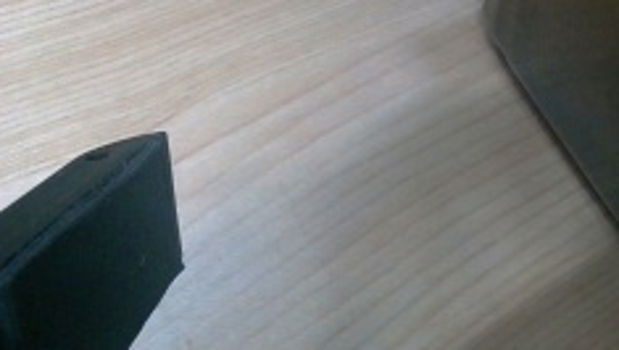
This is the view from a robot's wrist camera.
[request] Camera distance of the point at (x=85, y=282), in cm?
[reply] 7.6 cm
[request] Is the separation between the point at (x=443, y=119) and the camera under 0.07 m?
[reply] no
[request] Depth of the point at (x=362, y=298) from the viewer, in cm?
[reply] 13.9 cm
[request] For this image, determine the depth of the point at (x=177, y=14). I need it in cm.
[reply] 18.4 cm
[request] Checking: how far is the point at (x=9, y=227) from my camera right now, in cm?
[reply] 7.1 cm
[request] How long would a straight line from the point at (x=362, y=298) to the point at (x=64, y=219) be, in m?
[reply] 0.082 m
